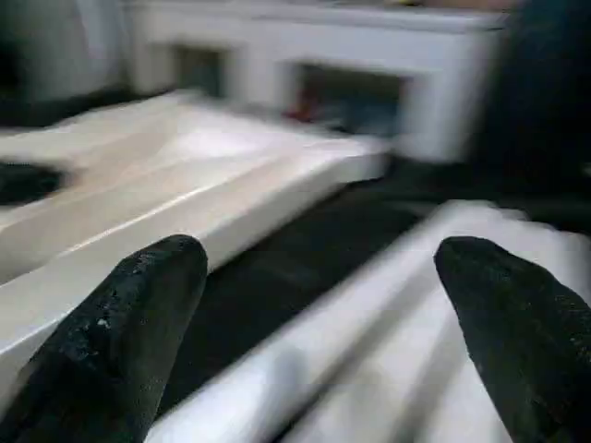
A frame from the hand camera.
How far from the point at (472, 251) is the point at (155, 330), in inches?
3
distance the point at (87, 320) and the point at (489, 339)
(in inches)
3
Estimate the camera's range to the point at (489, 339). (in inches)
3
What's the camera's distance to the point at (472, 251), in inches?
3
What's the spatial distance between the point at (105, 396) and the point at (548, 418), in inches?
3
